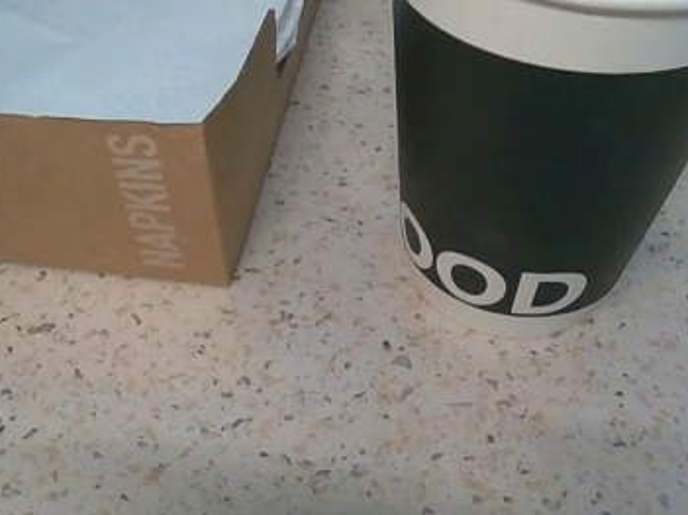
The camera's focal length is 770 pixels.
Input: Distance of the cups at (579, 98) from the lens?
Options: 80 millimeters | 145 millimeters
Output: 145 millimeters
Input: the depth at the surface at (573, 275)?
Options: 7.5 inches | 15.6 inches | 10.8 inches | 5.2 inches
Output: 7.5 inches
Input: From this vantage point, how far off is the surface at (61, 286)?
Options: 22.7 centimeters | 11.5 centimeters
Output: 22.7 centimeters
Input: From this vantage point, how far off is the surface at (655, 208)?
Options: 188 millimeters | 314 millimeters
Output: 188 millimeters
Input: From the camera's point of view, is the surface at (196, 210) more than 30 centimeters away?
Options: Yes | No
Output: No
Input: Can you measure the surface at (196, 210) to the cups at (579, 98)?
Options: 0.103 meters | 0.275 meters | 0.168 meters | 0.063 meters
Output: 0.103 meters
